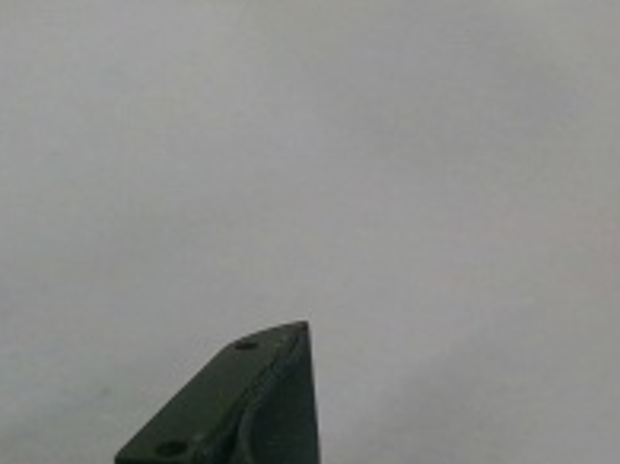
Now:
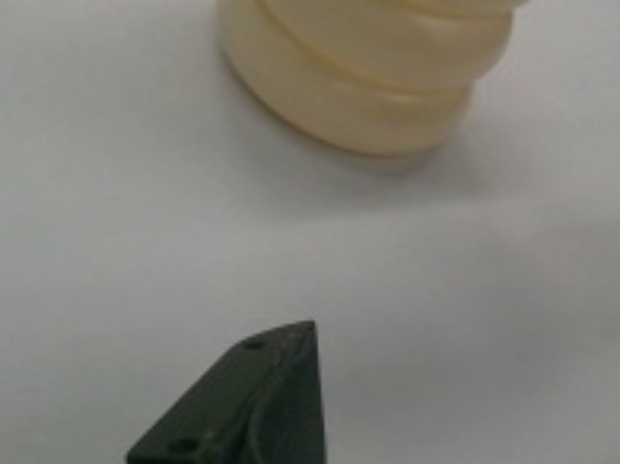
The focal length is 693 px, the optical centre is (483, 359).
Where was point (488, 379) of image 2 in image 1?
[506, 117]
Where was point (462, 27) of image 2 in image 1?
out of view
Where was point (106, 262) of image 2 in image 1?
[98, 44]
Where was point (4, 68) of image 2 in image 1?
out of view
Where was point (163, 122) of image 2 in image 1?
out of view
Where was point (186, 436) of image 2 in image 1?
on the gripper
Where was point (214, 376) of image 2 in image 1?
on the gripper
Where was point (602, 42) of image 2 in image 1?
out of view
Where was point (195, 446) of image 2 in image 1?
on the gripper
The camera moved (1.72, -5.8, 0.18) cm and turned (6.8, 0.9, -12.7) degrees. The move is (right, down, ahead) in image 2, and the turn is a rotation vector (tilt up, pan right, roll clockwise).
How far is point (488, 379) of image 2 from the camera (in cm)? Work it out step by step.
Same point in image 1: (506, 117)
Lens distortion: small
Without the rotation = (506, 117) rotated by (-6.8, -0.9, 12.7) degrees = (537, 215)
Shift in y = 215 − 379 = -164 px
Pixels from centre = 215 − 359 = -144 px
Depth = (focal length × move down − pixels from centre × move ahead) ÷ shift = (693 × (-5.8) − (-144) × 0.18) ÷ (-164) = (-4019.4 − (-25.92)) ÷ (-164) = -3993.48 ÷ (-164) = 24.4 cm
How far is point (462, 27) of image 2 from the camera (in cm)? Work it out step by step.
Same point in image 1: out of view, so can't triangulate
Estimated depth ≈ 23.1 cm
